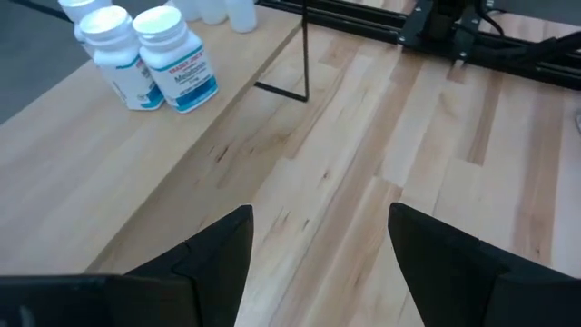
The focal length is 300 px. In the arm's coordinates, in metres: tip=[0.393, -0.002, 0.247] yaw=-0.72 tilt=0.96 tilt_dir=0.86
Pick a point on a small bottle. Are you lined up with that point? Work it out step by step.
Small bottle: pixel (241, 23)
Where the gripper would land, going straight down: (308, 320)
Offset right in the image ≈ -0.074 m
Offset up in the image ≈ 0.297 m
Image right, in the arm's axes = (cos(yaw), sin(yaw)) = (cos(-0.72), sin(-0.72)) = (0.752, -0.659)
Image up, in the arm's axes = (-sin(yaw), cos(yaw)) = (0.659, 0.752)
Move = offset right · image right + offset up · image up = -0.074 · (0.752, -0.659) + 0.297 · (0.659, 0.752) = (0.140, 0.272) m
New position = tip + move = (0.393, -0.002) + (0.140, 0.272) = (0.533, 0.270) m
Distance to move = √(0.140² + 0.272²) = 0.306 m
Lined up (within 0.02 m)? 0.306 ≥ 0.02, so no
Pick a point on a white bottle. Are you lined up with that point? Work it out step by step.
White bottle: pixel (172, 51)
Where the gripper would land, going straight down: (308, 320)
Offset right in the image ≈ -0.112 m
Offset up in the image ≈ 0.175 m
Image right, in the arm's axes = (cos(yaw), sin(yaw)) = (cos(-0.72), sin(-0.72)) = (0.752, -0.659)
Image up, in the arm's axes = (-sin(yaw), cos(yaw)) = (0.659, 0.752)
Move = offset right · image right + offset up · image up = -0.112 · (0.752, -0.659) + 0.175 · (0.659, 0.752) = (0.031, 0.205) m
New position = tip + move = (0.393, -0.002) + (0.031, 0.205) = (0.424, 0.203) m
Distance to move = √(0.031² + 0.205²) = 0.207 m
Lined up (within 0.02 m)? 0.207 ≥ 0.02, so no
